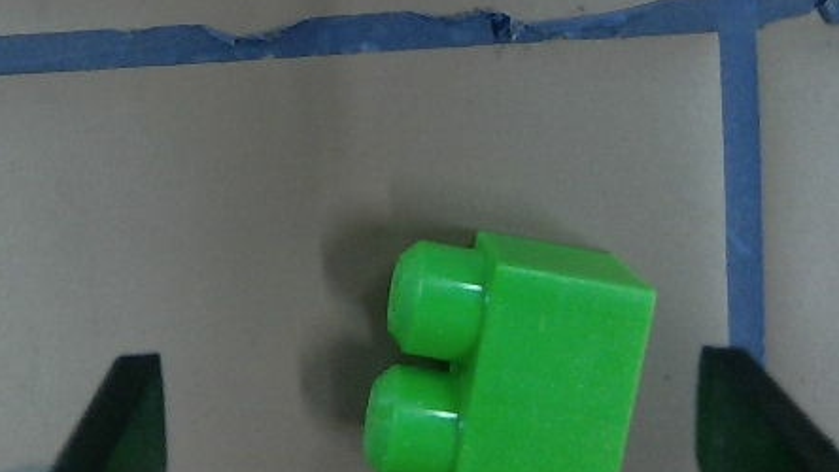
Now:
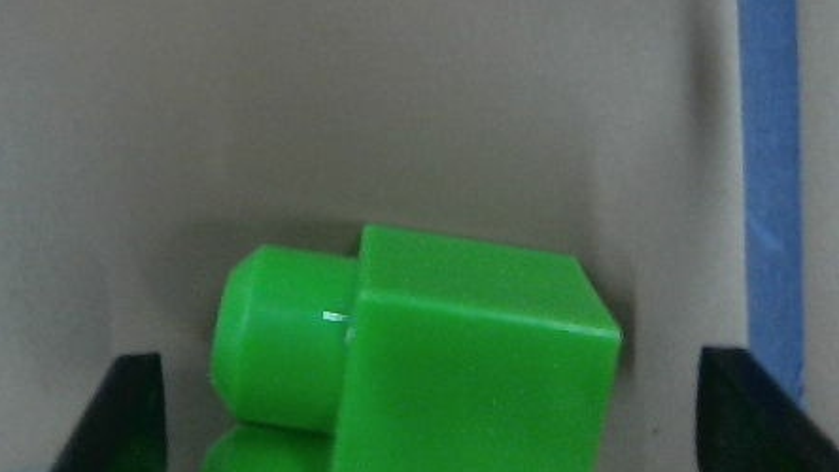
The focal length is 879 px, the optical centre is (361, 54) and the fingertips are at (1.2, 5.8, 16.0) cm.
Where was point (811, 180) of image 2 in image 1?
[768, 206]
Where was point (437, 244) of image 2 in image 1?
[528, 243]
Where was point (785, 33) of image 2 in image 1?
[751, 110]
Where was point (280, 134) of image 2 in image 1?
[424, 169]
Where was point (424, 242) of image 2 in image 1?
[520, 242]
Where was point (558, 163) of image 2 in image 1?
[605, 193]
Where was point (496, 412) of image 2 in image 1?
[576, 347]
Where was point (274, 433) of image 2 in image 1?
[426, 366]
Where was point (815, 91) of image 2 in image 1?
[770, 149]
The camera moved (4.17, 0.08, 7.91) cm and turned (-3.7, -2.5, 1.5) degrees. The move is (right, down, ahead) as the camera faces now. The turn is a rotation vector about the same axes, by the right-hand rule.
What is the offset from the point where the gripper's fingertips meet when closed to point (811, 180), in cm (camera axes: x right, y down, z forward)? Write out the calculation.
In image 1: (768, 206)
Lens distortion: small
Without the rotation = (768, 206) rotated by (3.7, 2.5, -1.5) degrees = (815, 139)
Parallax in y = 139 - 180 = -41 px
Pixels from centre = 139 - 54 = 85 px
Depth = (focal length * move down - pixels from centre * move ahead) / parallax = (879 * 0.08 - 85 * 7.91) / (-41) = (70.32 - 672.35) / (-41) = -602.03 / (-41) = 14.7 cm
Right of the camera = (x - centre x) * depth / focal length = (811 - 361) * 14.7 / 879 = 7.5 cm
Down from the camera = (y - centre y) * depth / focal length = (180 - 54) * 14.7 / 879 = 2.1 cm
Offset = (right, down, depth) - fingertips = (7.5, 2.1, 14.7) - (1.2, 5.8, 16.0) = (6.3, -3.7, -1.3) cm
Would closing now pinch that exact spot? no
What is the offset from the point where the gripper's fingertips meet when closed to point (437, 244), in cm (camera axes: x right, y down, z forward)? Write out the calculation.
In image 1: (528, 243)
Lens distortion: small
Without the rotation = (528, 243) rotated by (3.7, 2.5, -1.5) degrees = (570, 181)
Parallax in x = 570 - 437 = 133 px
Pixels from centre = 570 - 361 = 209 px
Depth = (focal length * move right - pixels from centre * move ahead) / parallax = (879 * 4.17 - 209 * 7.91) / 133 = (3665.43 - 1653.19) / 133 = 2012.24 / 133 = 15.1 cm
Right of the camera = (x - centre x) * depth / focal length = (437 - 361) * 15.1 / 879 = 1.3 cm
Down from the camera = (y - centre y) * depth / focal length = (244 - 54) * 15.1 / 879 = 3.3 cm
Offset = (right, down, depth) - fingertips = (1.3, 3.3, 15.1) - (1.2, 5.8, 16.0) = (0.1, -2.5, -0.9) cm
Would closing now pinch that exact spot? no
